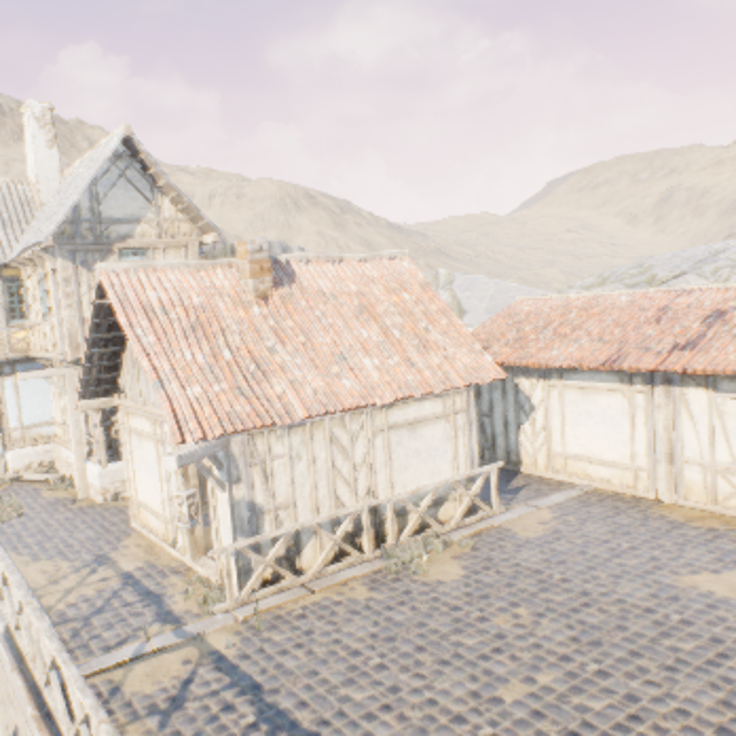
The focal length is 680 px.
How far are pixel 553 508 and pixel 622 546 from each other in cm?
244

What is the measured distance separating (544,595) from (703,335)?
6.94 meters

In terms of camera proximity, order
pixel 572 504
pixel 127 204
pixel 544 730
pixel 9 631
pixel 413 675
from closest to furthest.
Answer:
pixel 544 730
pixel 413 675
pixel 9 631
pixel 572 504
pixel 127 204

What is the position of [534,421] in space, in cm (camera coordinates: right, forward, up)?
(417, 1787, -140)

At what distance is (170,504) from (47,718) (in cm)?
554

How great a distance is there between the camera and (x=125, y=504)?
58.0 feet

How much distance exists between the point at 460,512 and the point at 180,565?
19.0 feet

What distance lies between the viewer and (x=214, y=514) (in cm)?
1189

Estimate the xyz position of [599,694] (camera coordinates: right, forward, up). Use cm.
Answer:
(276, 851, -397)

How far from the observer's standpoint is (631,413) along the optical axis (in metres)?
15.7

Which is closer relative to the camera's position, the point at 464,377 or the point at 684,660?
the point at 684,660

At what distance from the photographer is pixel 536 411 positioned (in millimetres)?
17745

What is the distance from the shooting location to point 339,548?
41.7 feet

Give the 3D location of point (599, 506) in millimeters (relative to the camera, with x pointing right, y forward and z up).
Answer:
(4987, 15384, -3051)

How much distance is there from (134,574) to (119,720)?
4.86 meters

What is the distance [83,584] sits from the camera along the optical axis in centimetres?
1251

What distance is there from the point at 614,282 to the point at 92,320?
23.9 metres

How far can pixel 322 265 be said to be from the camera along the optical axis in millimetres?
15514

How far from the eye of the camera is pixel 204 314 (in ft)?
41.8

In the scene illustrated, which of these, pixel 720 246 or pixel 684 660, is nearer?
pixel 684 660

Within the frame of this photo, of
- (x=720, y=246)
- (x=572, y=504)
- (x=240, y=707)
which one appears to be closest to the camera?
(x=240, y=707)

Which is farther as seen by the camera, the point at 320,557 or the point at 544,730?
the point at 320,557

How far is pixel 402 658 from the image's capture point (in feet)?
31.1
